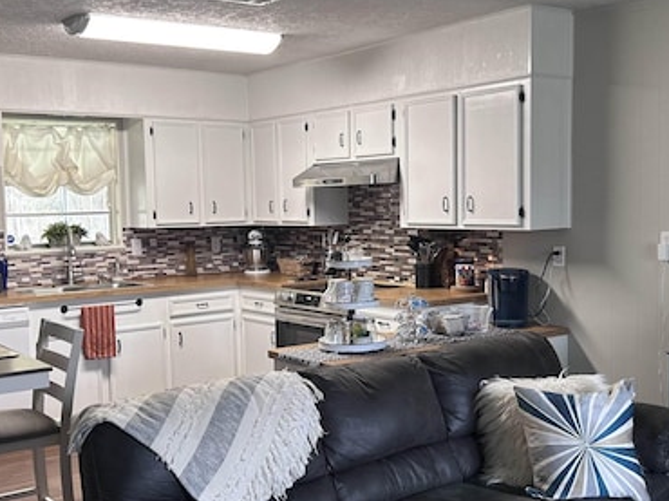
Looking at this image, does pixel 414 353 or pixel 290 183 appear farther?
pixel 290 183

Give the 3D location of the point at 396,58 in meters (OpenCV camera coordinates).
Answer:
(0.38, -1.15, 5.26)

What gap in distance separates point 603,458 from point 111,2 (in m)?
3.00

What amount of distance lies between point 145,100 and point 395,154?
1949 mm

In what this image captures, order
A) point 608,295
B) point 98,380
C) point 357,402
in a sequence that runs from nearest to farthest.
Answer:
point 357,402
point 608,295
point 98,380

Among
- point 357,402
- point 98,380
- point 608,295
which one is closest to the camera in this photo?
point 357,402

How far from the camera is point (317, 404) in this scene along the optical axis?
9.80ft

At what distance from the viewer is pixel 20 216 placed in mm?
6238

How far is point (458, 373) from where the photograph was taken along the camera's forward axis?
342 cm

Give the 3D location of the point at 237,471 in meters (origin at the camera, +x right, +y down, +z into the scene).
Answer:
(-0.30, 0.69, 2.70)

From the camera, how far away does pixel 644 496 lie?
3.03 metres

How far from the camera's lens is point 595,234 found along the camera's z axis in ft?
15.3

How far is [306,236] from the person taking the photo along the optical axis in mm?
6815

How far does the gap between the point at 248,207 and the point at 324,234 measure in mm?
636

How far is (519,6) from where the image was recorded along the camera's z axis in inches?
176

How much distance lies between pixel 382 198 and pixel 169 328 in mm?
1742

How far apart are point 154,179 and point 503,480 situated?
3.88 meters

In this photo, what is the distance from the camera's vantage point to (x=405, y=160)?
5.24 metres

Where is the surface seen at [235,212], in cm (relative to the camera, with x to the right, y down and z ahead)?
(-76, -29, 668)

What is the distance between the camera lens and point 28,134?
617 cm

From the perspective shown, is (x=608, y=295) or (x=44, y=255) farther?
(x=44, y=255)

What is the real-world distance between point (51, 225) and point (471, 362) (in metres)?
3.89

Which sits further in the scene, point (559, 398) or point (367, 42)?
point (367, 42)
